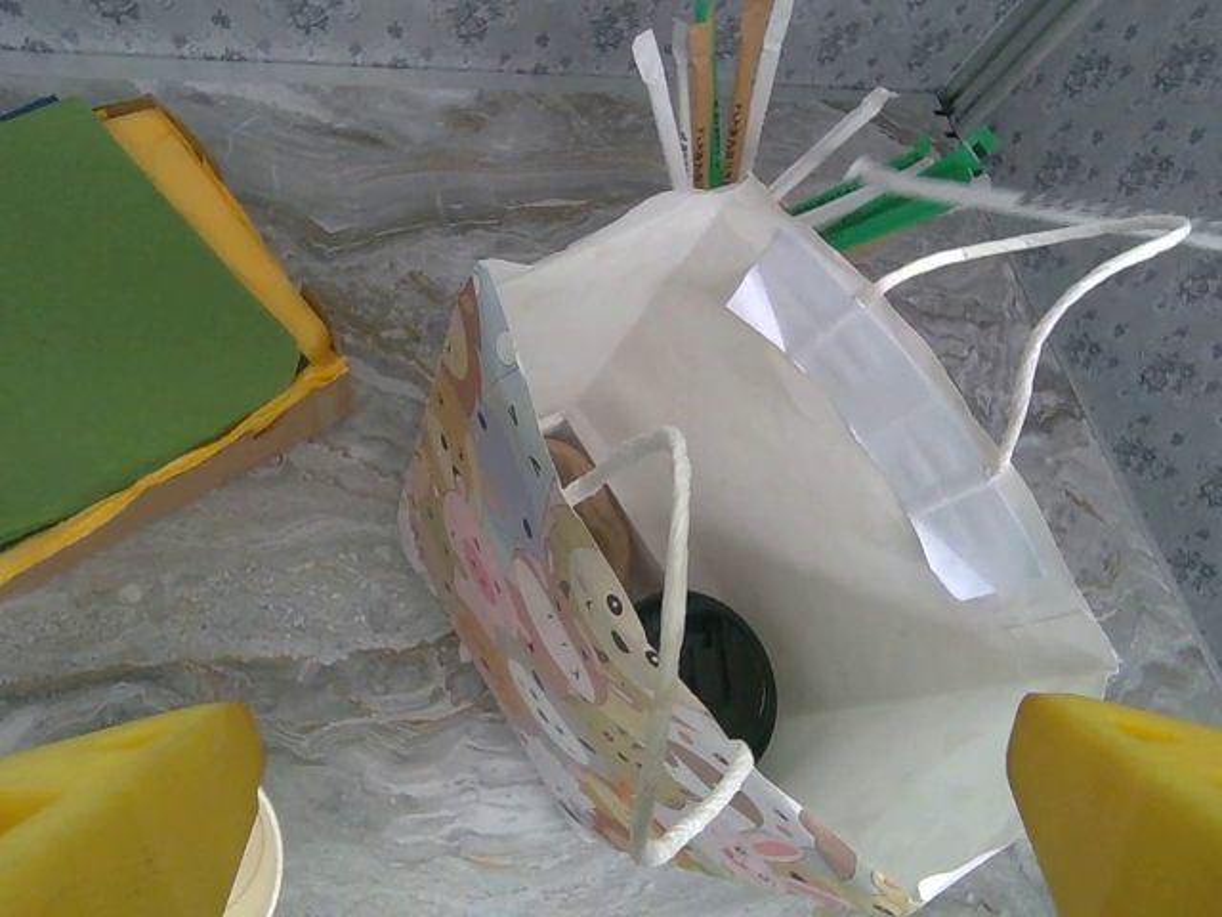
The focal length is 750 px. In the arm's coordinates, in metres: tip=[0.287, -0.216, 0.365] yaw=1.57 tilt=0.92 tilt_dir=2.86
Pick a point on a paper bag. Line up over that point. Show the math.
Paper bag: pixel (841, 497)
Where the gripper would land: (403, 783)
Gap right in the picture ≈ 0.148 m
Gap up in the picture ≈ 0.108 m
Picture right, in the arm's axes = (cos(yaw), sin(yaw)) = (cos(1.57), sin(1.57)) = (0.001, 1.000)
Picture up, in the arm's axes = (-sin(yaw), cos(yaw)) = (-1.000, 0.001)
Move = gap right · picture right + gap up · picture up = 0.148 · (0.001, 1.000) + 0.108 · (-1.000, 0.001) = (-0.108, 0.148) m
Target = tip + move = (0.287, -0.216) + (-0.108, 0.148) = (0.179, -0.068) m
Length of the move = √((-0.108)² + 0.148²) = 0.183 m
Already lined up (within 0.02 m)? 0.183 ≥ 0.02, so no
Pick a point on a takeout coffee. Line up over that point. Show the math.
Takeout coffee: pixel (716, 669)
Where the gripper would land: (403, 783)
Gap right in the picture ≈ 0.121 m
Gap up in the picture ≈ 0.047 m
Picture right, in the arm's axes = (cos(yaw), sin(yaw)) = (cos(1.57), sin(1.57)) = (0.001, 1.000)
Picture up, in the arm's axes = (-sin(yaw), cos(yaw)) = (-1.000, 0.001)
Move = gap right · picture right + gap up · picture up = 0.121 · (0.001, 1.000) + 0.047 · (-1.000, 0.001) = (-0.047, 0.121) m
Target = tip + move = (0.287, -0.216) + (-0.047, 0.121) = (0.240, -0.095) m
Length of the move = √((-0.047)² + 0.121²) = 0.130 m
Already lined up (within 0.02 m)? 0.130 ≥ 0.02, so no
